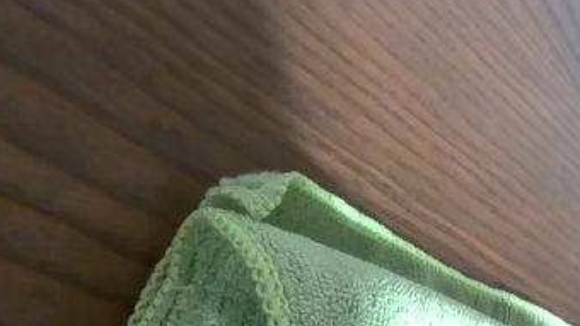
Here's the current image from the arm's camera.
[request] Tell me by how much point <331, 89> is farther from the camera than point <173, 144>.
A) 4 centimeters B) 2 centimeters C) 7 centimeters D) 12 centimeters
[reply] A) 4 centimeters
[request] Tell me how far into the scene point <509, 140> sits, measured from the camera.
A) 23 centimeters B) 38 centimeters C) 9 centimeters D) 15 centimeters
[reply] A) 23 centimeters
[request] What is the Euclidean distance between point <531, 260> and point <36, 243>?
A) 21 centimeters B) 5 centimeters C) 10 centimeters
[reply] A) 21 centimeters
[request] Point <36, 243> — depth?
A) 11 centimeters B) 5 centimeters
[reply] A) 11 centimeters
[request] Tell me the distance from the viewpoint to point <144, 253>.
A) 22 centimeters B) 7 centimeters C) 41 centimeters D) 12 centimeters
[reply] D) 12 centimeters
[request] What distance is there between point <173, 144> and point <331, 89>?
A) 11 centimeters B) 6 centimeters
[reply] B) 6 centimeters
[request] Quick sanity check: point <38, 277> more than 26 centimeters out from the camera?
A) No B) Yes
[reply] A) No
